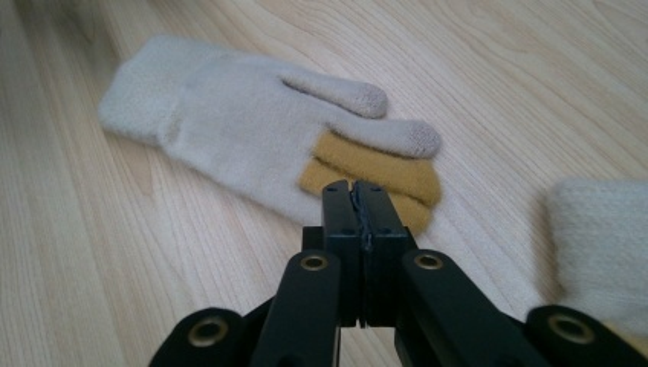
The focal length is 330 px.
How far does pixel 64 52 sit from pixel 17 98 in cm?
4.5

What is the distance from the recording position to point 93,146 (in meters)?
0.205

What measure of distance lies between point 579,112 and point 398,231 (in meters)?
0.172

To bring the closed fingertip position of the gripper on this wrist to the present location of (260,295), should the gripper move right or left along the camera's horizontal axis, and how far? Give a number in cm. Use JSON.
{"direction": "left", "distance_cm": 3.9}

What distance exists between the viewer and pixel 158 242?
6.91 inches

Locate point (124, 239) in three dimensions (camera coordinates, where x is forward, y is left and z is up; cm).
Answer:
(17.8, 10.7, -3.0)

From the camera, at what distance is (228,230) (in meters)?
0.175

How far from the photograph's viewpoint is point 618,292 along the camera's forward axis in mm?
138

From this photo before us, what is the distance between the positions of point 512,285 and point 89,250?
0.708 feet

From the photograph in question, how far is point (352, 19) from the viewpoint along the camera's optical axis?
0.742ft

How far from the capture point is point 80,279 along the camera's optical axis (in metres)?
0.172

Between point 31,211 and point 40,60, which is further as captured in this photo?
point 40,60

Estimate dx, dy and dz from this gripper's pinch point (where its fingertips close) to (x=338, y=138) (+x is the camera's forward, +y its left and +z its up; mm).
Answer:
(63, 1, 30)

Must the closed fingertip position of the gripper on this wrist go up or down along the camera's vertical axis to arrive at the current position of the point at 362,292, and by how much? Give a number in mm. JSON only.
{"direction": "down", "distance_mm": 20}

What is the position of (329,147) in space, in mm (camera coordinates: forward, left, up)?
(173, -3, 18)

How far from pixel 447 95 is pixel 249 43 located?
5.28 inches

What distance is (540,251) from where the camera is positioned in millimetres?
158

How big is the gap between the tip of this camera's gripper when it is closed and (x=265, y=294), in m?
0.076

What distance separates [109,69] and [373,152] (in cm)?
19.4

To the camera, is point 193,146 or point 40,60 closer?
point 193,146

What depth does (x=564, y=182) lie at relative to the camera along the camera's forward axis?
155mm

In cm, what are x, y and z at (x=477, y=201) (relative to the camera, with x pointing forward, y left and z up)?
(17.0, -7.9, -0.9)

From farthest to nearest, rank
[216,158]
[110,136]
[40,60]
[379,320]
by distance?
[40,60] → [110,136] → [216,158] → [379,320]

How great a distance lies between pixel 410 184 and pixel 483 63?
97mm

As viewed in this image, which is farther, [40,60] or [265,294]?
[40,60]

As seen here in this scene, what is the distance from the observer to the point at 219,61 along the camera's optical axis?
19.6cm

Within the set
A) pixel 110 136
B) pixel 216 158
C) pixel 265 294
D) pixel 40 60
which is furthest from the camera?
pixel 40 60
